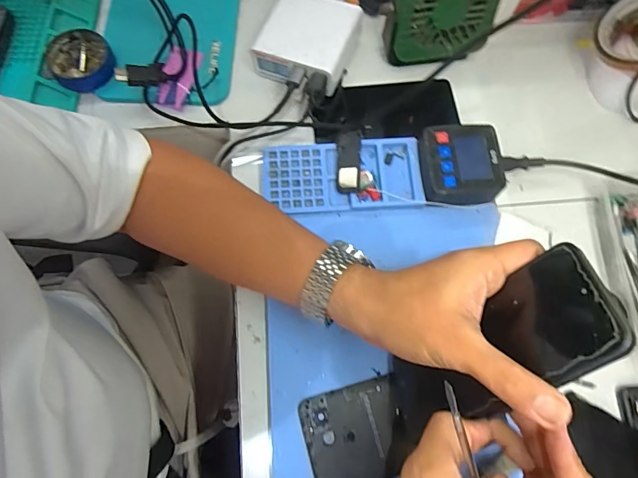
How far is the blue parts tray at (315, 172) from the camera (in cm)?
40.3
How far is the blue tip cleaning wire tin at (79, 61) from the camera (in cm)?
43.5
